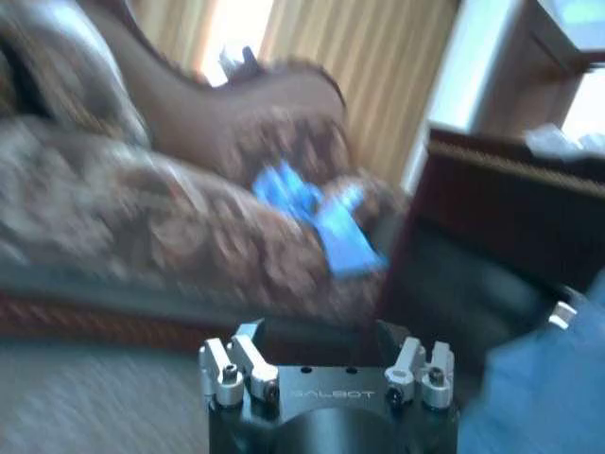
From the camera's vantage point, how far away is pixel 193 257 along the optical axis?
825 millimetres

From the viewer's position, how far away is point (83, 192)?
690mm

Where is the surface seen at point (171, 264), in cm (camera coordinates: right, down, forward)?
(-34.8, 6.3, 79.8)

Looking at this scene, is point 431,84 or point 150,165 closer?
point 150,165

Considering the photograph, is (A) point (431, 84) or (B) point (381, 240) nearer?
(B) point (381, 240)

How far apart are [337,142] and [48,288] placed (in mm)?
1457

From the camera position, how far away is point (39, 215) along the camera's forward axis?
64.6 centimetres

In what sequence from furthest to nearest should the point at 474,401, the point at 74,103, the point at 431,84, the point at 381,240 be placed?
the point at 431,84 > the point at 381,240 > the point at 74,103 > the point at 474,401

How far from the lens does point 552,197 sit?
21.86 inches

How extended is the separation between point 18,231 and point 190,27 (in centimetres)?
187.6

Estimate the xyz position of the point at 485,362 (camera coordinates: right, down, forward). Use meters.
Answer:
(0.351, 0.192, 0.599)

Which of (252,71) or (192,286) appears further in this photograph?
(252,71)

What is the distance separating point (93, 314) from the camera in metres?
0.805

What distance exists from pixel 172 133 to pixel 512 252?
4.827 ft

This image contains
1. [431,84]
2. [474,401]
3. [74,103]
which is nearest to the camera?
[474,401]

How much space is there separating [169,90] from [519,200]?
1527mm

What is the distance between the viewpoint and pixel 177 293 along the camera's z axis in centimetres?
82.0

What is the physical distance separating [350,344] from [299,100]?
3.977 ft

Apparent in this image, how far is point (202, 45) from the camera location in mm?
2209

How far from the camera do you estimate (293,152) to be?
1651mm

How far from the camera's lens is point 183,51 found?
2170 mm

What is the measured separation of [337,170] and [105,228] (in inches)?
52.47

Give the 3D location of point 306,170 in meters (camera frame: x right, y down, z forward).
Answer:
(0.005, -0.252, 1.699)
